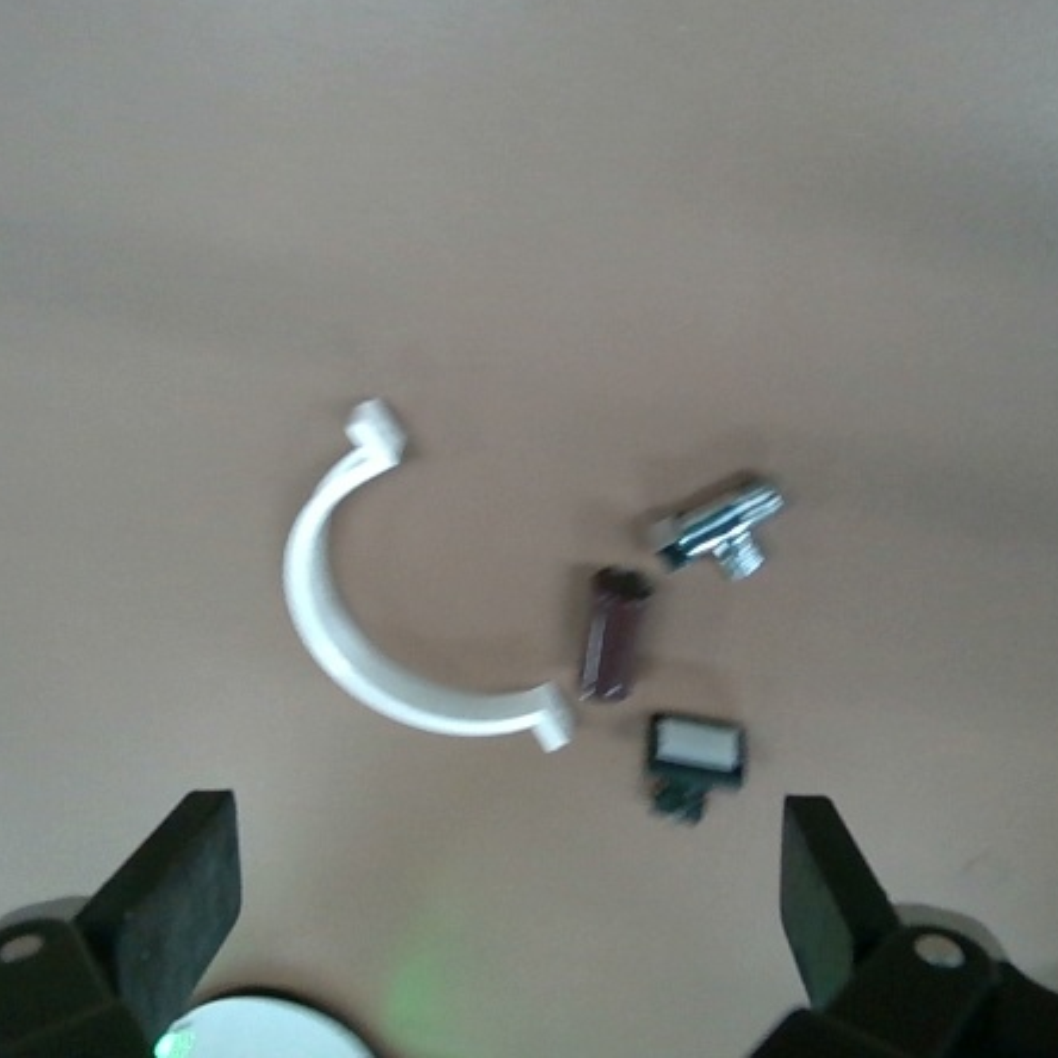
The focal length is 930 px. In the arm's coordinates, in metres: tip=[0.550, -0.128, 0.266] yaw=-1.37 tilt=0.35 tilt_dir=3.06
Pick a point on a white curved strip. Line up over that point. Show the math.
White curved strip: pixel (394, 689)
Going straight down, the gripper lands at: (601, 387)
Offset right in the picture ~ -0.108 m
Offset up in the picture ~ -0.162 m
Picture right, in the arm's axes = (cos(yaw), sin(yaw)) = (cos(-1.37), sin(-1.37)) = (0.199, -0.980)
Picture up, in the arm's axes = (-sin(yaw), cos(yaw)) = (0.980, 0.199)
Move = offset right * picture right + offset up * picture up = -0.108 * (0.199, -0.980) + (-0.162) * (0.980, 0.199) = (-0.180, 0.074) m
New position = tip + move = (0.550, -0.128) + (-0.180, 0.074) = (0.370, -0.054) m
Length of the move = sqrt((-0.180)**2 + 0.074**2) = 0.195 m
Lined up already (within 0.02 m)? 0.195 >= 0.02, so no
